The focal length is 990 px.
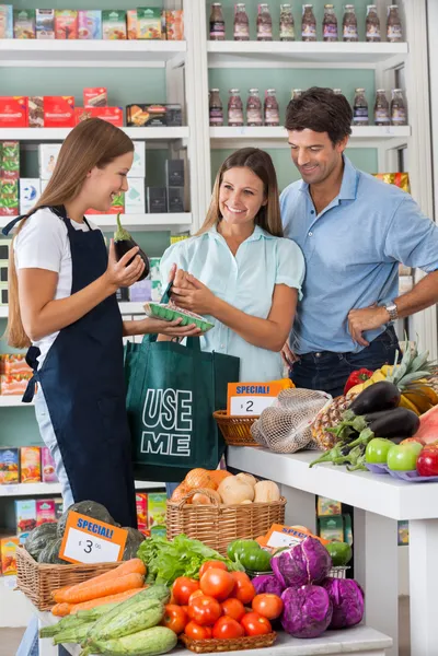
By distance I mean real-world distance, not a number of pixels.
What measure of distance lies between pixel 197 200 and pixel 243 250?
1.80 meters

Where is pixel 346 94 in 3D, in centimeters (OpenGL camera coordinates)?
(65, 120, -508)

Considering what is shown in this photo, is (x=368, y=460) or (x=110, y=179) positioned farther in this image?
(x=110, y=179)

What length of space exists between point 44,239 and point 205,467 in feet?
2.52

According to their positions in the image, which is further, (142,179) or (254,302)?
(142,179)

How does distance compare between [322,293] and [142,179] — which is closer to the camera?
[322,293]

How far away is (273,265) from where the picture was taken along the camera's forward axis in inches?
112

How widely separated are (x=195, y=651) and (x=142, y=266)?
1139 mm

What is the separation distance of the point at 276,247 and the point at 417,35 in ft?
7.95

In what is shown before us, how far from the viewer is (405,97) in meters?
4.89

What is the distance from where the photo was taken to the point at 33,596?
1984mm

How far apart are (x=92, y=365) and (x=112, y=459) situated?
9.8 inches

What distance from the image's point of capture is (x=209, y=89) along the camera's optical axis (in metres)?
4.91

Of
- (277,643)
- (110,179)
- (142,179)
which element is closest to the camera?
(277,643)

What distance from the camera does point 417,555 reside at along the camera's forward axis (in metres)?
1.88

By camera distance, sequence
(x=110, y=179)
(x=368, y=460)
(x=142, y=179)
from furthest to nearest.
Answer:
(x=142, y=179) > (x=110, y=179) > (x=368, y=460)

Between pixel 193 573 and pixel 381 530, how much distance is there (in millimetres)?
633

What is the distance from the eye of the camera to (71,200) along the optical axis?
101 inches

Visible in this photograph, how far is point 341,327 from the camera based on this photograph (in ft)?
9.70

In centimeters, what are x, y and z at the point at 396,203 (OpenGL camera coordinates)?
(54, 38, -300)

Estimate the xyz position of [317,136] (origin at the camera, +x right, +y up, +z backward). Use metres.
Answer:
(0.29, 0.56, -2.91)

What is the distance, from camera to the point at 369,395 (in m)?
2.17

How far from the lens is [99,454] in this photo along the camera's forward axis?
2.50 metres
